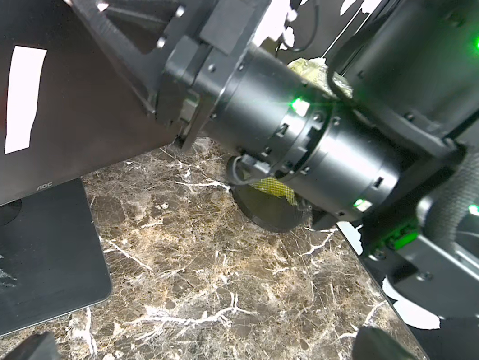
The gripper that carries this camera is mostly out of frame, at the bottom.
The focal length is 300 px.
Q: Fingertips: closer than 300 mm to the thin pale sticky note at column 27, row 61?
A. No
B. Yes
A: B
